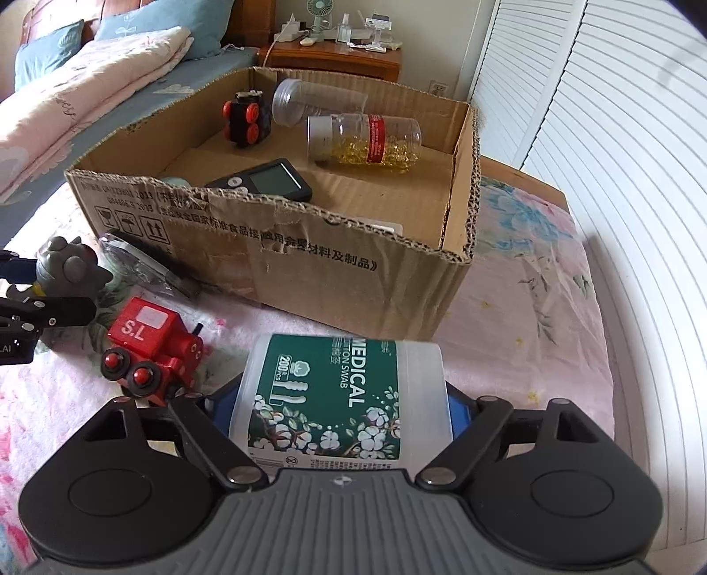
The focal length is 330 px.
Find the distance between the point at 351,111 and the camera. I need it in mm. Roughly 270 mm.
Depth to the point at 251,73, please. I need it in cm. The camera is 29.4 cm from the point at 251,73.
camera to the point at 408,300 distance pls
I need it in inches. 5.6 in, roughly.
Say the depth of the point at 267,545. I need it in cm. I'd say 3.8 cm.
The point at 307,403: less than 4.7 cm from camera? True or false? false
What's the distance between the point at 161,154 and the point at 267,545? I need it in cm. Roughly 29.4 cm in a straight line.
